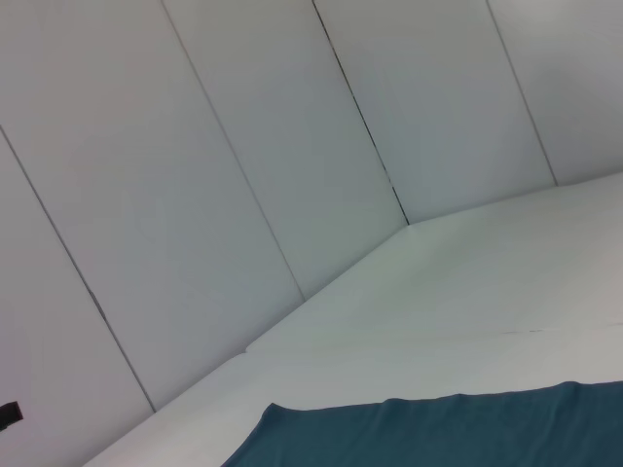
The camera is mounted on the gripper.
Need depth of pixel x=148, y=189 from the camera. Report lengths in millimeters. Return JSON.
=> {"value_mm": 1045}
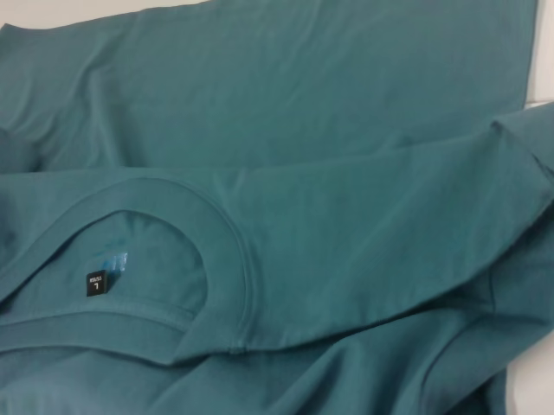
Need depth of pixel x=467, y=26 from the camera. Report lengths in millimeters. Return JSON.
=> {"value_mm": 387}
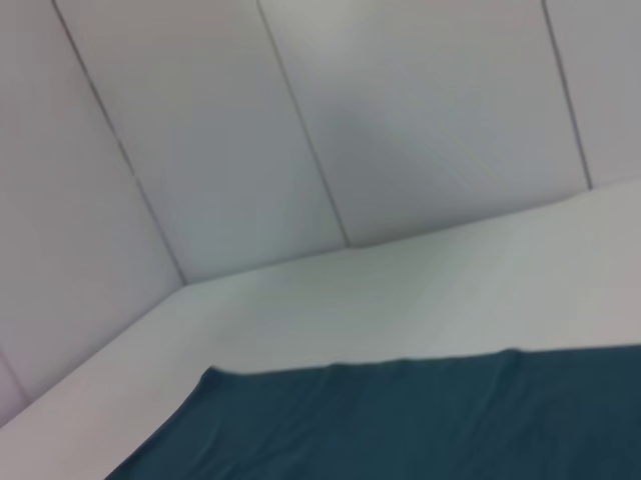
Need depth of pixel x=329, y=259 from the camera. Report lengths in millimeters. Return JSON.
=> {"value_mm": 1045}
